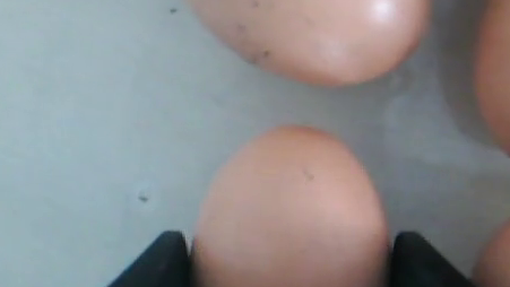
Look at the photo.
how much do we translate the arm in the plane at right angles to the fingers to target the brown egg seen at (292, 242)
Answer: right by 0.0 cm, up by 1.7 cm
How far away does the brown egg seen at (292, 242) sit from the point where this was shot?
Answer: around 9.9 cm
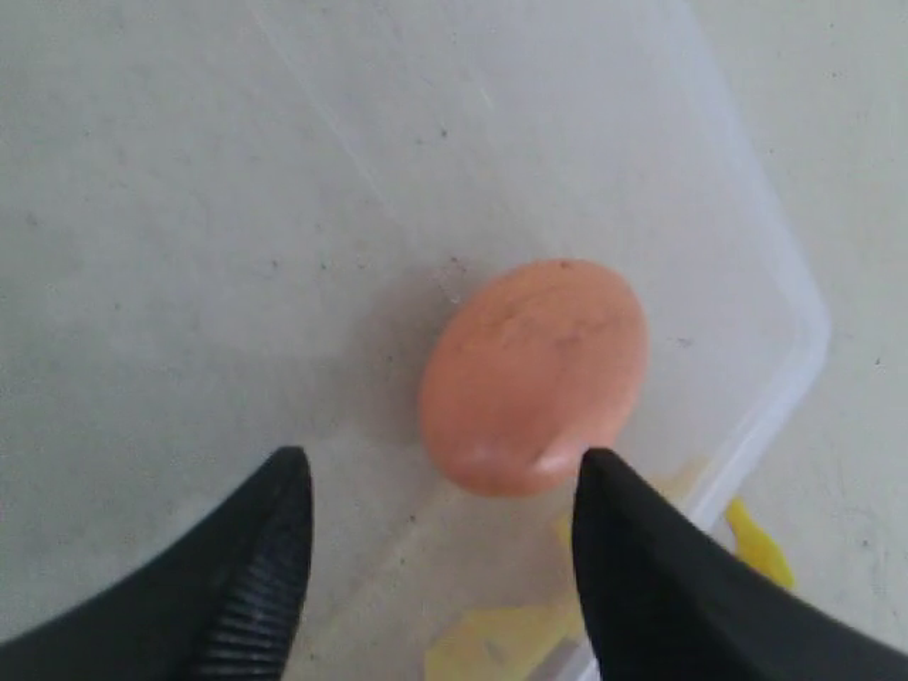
how much do we translate the arm in the plane at right angles to the fingers to target the brown egg seen at (534, 375)
Answer: right by 1.7 cm, up by 1.2 cm
How far away does the brown egg seen at (534, 375) sit from the point where this was shot?
Answer: around 13.7 cm
